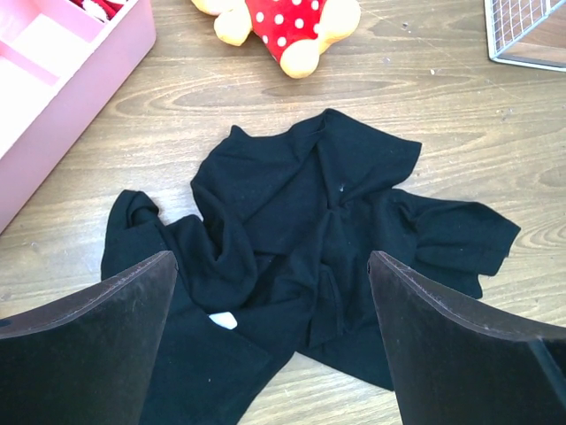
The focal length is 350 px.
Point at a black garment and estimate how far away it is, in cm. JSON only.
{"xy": [297, 204], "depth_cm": 35.5}
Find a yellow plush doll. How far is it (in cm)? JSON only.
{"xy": [297, 30], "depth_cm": 33.6}
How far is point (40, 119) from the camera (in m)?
0.266
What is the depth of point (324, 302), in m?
0.330
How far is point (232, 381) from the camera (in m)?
0.289
